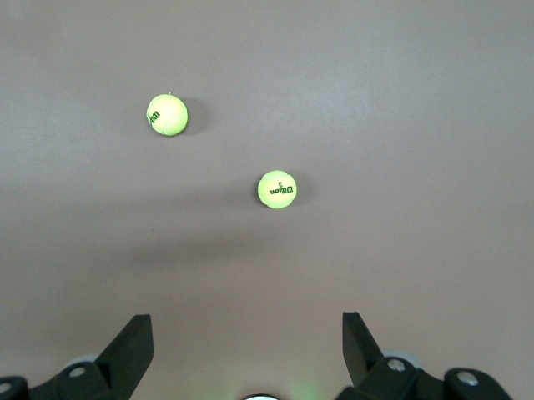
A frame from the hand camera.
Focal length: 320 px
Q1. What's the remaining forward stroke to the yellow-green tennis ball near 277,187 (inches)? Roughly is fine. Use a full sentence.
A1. The along-axis distance from the fingertips to the yellow-green tennis ball near 277,187 works out to 16 inches.

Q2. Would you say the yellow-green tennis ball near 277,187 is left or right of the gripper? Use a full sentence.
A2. To center on the yellow-green tennis ball near 277,187, the arm must translate right.

